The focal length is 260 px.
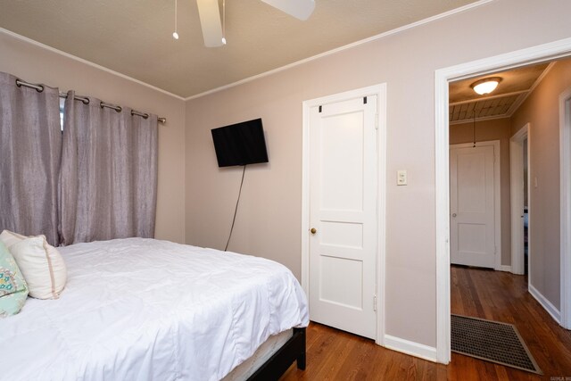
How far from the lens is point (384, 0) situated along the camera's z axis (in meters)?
1.81

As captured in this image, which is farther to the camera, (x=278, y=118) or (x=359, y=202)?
(x=278, y=118)

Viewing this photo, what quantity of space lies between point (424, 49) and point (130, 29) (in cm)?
240

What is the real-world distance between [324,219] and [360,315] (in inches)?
35.4

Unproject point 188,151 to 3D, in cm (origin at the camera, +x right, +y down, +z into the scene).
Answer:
(-137, -56, 363)

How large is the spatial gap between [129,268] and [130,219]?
146 centimetres

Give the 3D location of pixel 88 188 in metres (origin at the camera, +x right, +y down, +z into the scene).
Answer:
(-1.97, -0.02, 2.57)

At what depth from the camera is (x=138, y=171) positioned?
3.03m

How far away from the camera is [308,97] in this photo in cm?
258

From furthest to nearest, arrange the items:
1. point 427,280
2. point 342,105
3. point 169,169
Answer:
point 169,169 → point 342,105 → point 427,280

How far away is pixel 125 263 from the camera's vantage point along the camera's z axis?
180 cm

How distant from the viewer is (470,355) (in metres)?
1.98

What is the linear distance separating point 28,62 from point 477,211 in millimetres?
6153

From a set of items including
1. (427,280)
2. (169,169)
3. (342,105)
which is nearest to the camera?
(427,280)

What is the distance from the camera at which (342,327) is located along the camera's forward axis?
2348mm

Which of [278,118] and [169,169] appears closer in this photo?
[278,118]

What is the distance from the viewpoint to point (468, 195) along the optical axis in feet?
14.7

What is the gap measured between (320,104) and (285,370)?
218 cm

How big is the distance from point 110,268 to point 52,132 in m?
1.56

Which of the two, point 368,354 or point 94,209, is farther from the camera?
point 94,209

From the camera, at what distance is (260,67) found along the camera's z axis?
2.74 metres

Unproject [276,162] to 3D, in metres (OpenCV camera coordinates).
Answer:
(-0.10, -0.30, 2.81)

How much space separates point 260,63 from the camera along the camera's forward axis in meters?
2.66
